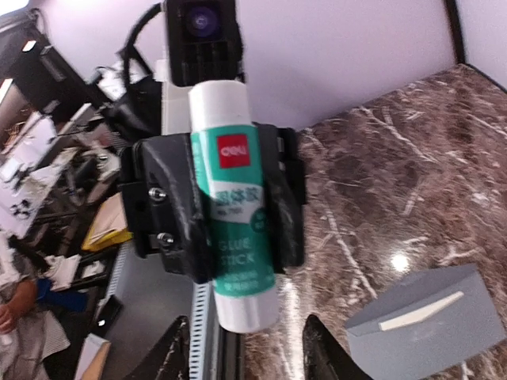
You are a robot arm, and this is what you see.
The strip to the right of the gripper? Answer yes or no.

yes

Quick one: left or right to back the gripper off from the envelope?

left

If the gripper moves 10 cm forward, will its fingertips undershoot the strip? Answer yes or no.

yes

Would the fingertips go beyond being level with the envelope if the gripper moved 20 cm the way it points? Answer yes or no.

yes

